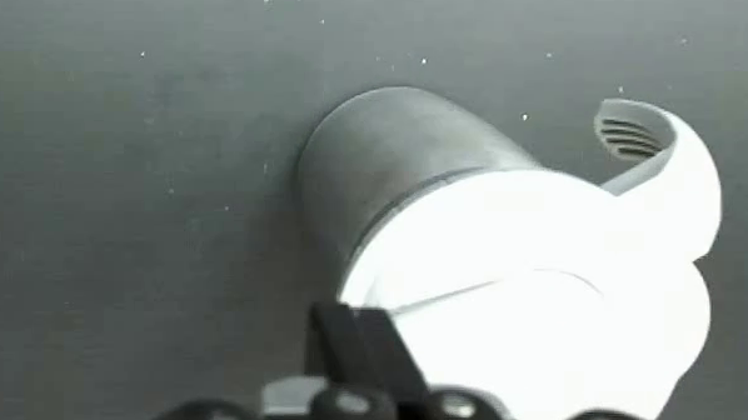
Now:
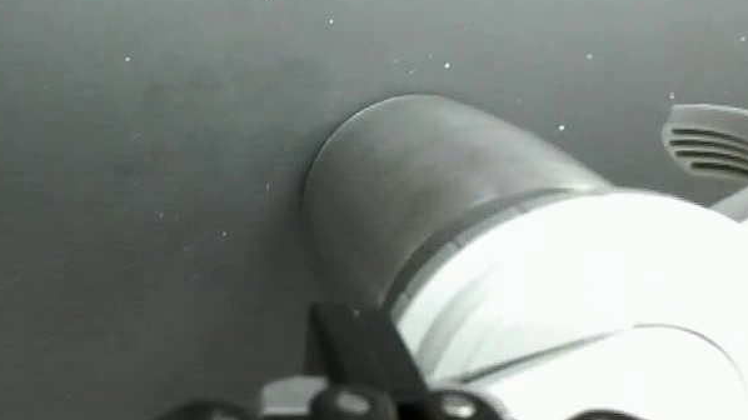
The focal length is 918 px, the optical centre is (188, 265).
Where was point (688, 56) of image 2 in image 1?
[635, 56]
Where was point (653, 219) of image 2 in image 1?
[544, 192]
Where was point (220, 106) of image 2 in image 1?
[224, 95]
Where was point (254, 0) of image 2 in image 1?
[255, 2]
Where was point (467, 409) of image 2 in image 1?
on the gripper
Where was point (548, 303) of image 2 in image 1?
[464, 254]
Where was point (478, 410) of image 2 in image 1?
on the gripper
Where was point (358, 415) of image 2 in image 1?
on the gripper
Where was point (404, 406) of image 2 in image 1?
on the gripper
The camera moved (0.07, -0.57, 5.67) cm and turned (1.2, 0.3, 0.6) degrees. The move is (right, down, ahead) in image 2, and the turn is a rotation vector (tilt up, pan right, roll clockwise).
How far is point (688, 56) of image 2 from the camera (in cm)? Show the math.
Same point in image 1: (635, 56)
Lens distortion: small
Without the rotation = (635, 56) rotated by (-1.2, -0.3, -0.6) degrees = (625, 72)
Parallax in x = 625 - 688 = -63 px
Pixels from centre = 625 - 188 = 437 px
Depth = (focal length · move right - pixels from centre · move ahead) / parallax = (918 · 0.07 - 437 · 5.67) / (-63) = (64.26 - 2477.79) / (-63) = -2413.53 / (-63) = 38.3 cm
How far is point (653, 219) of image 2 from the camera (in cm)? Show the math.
Same point in image 1: (544, 192)
Lens distortion: small
Without the rotation = (544, 192) rotated by (-1.2, -0.3, -0.6) degrees = (537, 208)
Parallax in x = 537 - 653 = -116 px
Pixels from centre = 537 - 188 = 349 px
Depth = (focal length · move right - pixels from centre · move ahead) / parallax = (918 · 0.07 - 349 · 5.67) / (-116) = (64.26 - 1978.83) / (-116) = -1914.57 / (-116) = 16.5 cm
